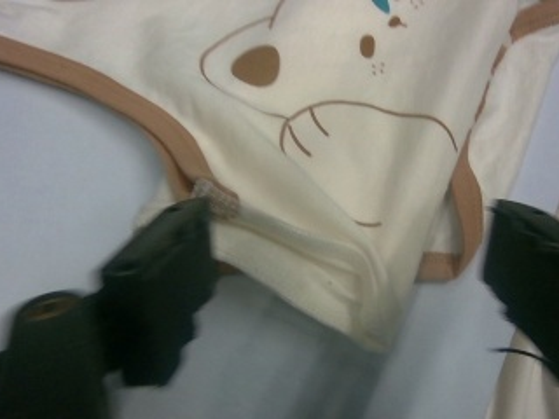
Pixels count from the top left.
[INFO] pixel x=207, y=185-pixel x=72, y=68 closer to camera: Pixel x=207, y=185
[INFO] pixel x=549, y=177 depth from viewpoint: 15 centimetres
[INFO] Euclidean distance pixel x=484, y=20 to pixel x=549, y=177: 8 centimetres
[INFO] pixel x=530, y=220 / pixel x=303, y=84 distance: 11 centimetres
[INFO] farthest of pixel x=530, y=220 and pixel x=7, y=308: Pixel x=7, y=308
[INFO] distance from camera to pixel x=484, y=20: 17 centimetres
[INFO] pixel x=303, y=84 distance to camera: 16 centimetres
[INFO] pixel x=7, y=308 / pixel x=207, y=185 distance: 8 centimetres
